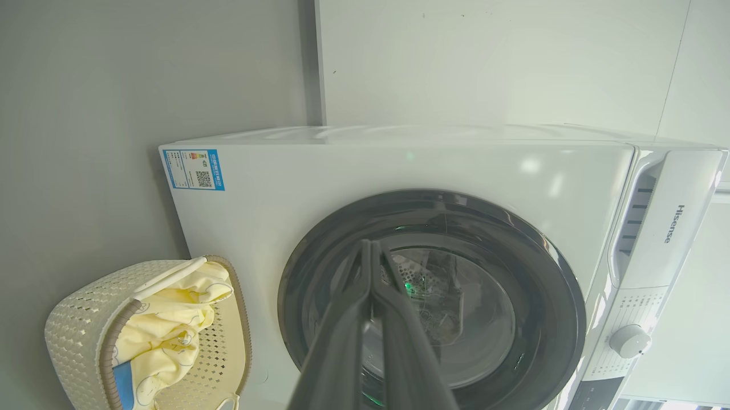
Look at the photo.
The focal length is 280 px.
Camera distance of pixel (649, 311)?
=> About 32.2 cm
Depth of pixel (465, 201) from the viewer?
=> About 27.1 cm
Estimate how far from the lens pixel (669, 281) is.
=> About 30.3 cm
Pixel (629, 214) vs pixel (627, 332), which is nearer the lens?
=> Pixel (629, 214)
Tell me the distance between the camera and pixel (428, 238).
=> About 28.8 cm
Find out if pixel (645, 302) is farther than 20 cm from the camera
Yes or no?
=> Yes
What distance separates pixel (645, 302) from pixel (629, 214)?
=> About 14.3 cm
